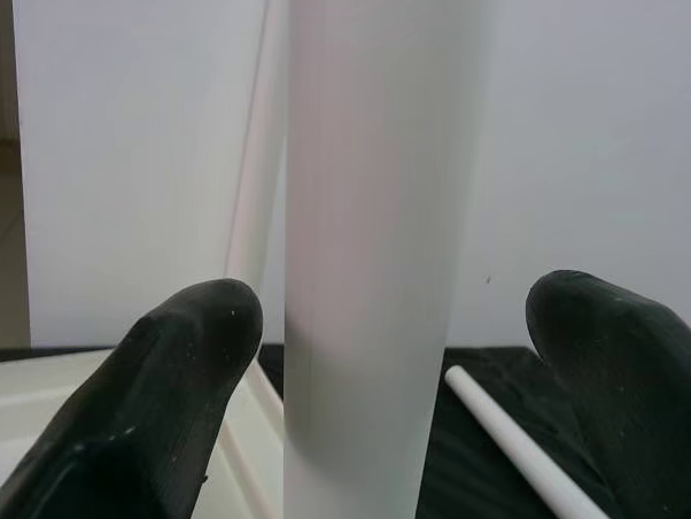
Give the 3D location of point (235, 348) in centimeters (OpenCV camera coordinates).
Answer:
(-2.0, 1.6, 8.4)

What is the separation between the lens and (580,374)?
8.3 centimetres

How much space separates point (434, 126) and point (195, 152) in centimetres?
39.3

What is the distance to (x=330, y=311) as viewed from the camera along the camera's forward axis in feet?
0.295

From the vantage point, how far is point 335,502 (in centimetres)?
10.4

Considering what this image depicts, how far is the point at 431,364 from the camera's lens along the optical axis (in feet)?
0.336

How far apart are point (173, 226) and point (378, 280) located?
0.406 meters

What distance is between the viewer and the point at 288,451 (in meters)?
0.109

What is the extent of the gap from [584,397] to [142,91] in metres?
0.424

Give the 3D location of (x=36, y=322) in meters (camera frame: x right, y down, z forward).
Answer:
(-0.290, 0.059, 0.445)

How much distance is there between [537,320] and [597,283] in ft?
0.045

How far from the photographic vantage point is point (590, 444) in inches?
3.13

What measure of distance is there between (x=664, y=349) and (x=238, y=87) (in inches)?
16.41

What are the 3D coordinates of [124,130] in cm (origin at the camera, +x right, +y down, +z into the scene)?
(-19.2, -11.2, 41.2)

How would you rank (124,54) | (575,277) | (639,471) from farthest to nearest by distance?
1. (124,54)
2. (575,277)
3. (639,471)

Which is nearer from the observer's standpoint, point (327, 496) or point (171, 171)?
point (327, 496)

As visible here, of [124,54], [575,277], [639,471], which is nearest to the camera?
[639,471]

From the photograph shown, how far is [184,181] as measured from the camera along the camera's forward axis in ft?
1.453

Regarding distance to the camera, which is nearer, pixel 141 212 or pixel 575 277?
pixel 575 277

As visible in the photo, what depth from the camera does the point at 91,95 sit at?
39.5 centimetres

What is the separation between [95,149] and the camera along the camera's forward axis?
1.347 ft

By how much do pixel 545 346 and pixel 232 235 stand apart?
1.279 ft

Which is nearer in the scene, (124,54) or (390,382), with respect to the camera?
(390,382)
